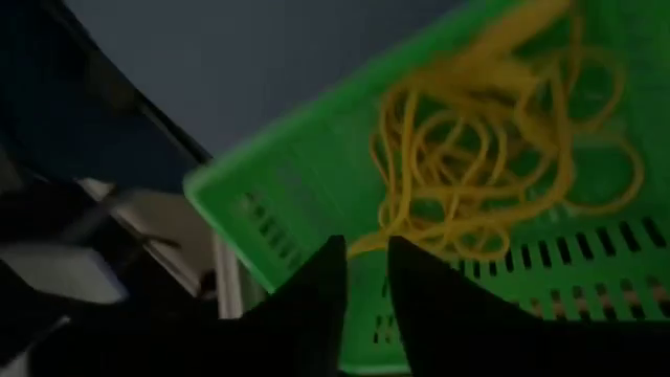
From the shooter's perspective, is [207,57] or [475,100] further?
[207,57]

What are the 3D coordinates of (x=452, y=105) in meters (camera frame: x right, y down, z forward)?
(0.043, -0.032, 0.126)

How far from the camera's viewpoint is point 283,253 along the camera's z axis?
0.149 m

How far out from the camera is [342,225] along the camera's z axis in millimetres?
179

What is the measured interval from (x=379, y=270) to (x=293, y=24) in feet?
0.411

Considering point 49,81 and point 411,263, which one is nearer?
point 411,263

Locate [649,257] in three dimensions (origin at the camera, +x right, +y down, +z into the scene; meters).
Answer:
(0.105, 0.022, 0.113)

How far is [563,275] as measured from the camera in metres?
0.127

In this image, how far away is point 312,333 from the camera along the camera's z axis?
0.160 ft

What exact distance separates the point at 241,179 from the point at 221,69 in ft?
0.182

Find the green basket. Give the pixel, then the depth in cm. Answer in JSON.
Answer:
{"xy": [294, 221], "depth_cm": 15.8}

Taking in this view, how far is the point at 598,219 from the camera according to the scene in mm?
131

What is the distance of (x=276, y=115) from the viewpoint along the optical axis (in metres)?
0.161

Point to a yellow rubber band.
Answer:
(361, 246)

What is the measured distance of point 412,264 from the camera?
0.274 ft

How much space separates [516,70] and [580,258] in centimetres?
7.4

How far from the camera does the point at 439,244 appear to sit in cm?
15.4

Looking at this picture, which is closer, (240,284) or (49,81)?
(240,284)

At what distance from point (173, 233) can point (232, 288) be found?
4.807 ft
